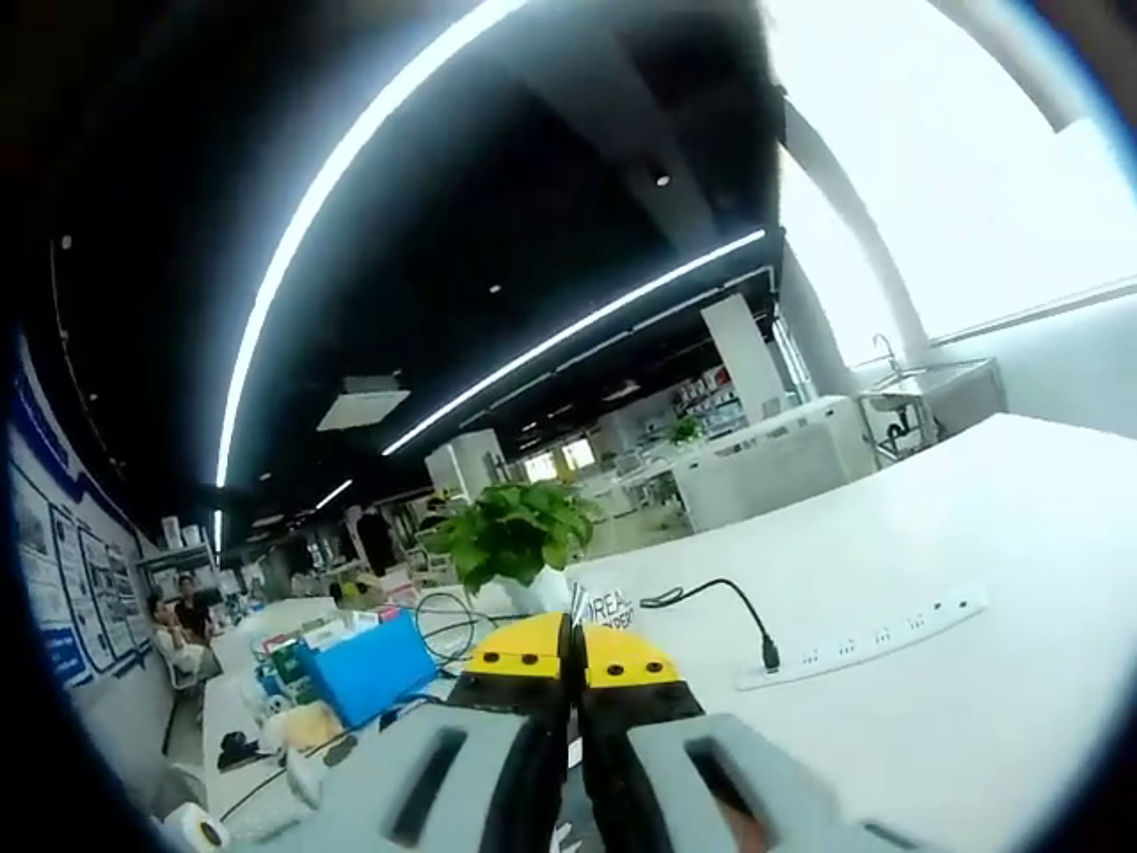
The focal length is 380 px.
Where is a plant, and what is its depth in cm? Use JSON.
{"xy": [523, 528], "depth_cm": 71.5}
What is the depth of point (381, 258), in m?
2.047
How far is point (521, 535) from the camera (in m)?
0.713
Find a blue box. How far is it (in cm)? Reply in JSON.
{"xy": [368, 670], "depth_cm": 45.3}
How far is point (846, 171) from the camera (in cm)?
130.9
